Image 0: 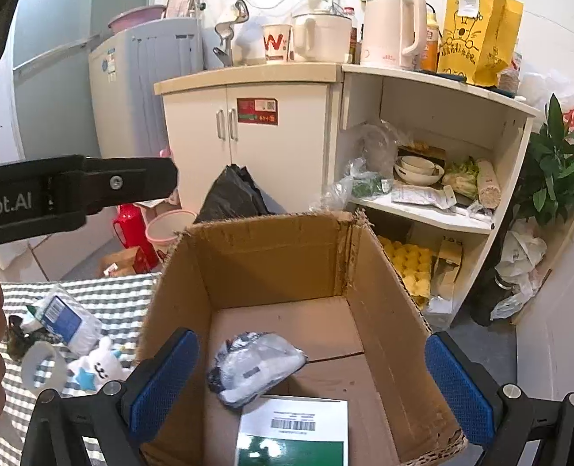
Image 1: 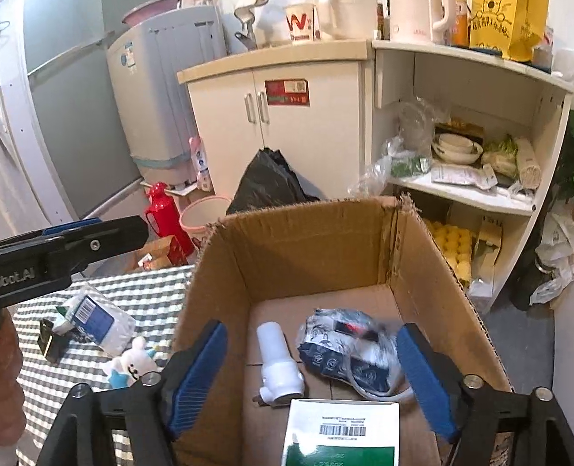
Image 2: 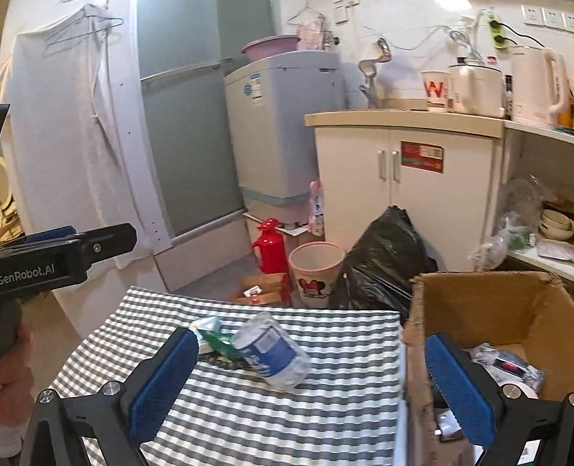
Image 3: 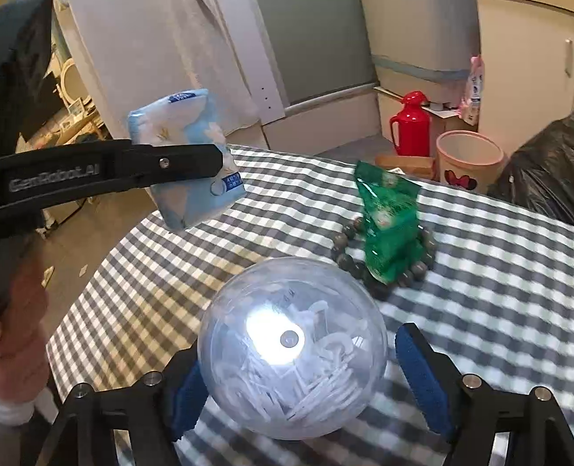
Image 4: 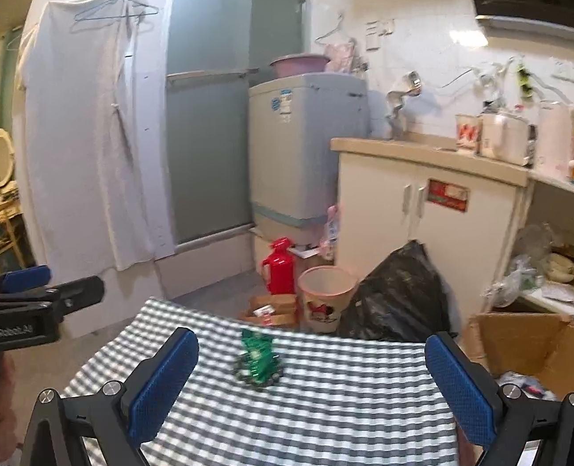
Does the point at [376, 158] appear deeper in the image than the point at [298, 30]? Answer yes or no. no
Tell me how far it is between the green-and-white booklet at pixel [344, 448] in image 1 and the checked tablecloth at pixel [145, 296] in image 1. 0.344 metres
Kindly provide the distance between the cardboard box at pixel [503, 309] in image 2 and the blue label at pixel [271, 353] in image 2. 0.328 metres
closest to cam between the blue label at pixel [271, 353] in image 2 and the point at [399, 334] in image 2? the blue label at pixel [271, 353] in image 2
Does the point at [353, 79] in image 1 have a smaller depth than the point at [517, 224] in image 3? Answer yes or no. no
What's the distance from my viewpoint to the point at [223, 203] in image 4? 1.465 metres
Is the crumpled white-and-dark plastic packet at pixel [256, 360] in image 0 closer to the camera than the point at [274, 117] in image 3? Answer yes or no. yes
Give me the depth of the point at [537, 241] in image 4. 0.609 metres
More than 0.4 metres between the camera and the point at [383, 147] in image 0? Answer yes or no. yes
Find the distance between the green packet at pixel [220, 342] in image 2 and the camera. 0.345 metres
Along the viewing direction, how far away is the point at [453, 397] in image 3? 0.056 metres
